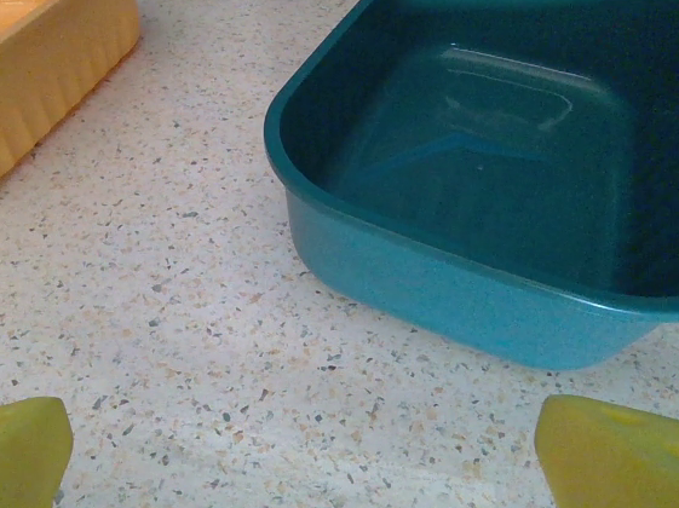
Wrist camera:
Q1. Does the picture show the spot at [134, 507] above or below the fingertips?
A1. The spot at [134, 507] appears below the fingertips in the picture.

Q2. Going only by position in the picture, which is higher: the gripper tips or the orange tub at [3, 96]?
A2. In the picture, the orange tub at [3, 96] appears higher than the gripper tips.

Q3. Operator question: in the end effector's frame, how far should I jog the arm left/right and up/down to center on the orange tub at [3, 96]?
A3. The in-plane displacement from the gripper axis to the orange tub at [3, 96] amounts to 5.6 inches left and 1.5 inches up.

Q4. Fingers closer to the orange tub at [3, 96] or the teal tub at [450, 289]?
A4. Out of the teal tub at [450, 289] and the orange tub at [3, 96], the TCP is closer to the teal tub.

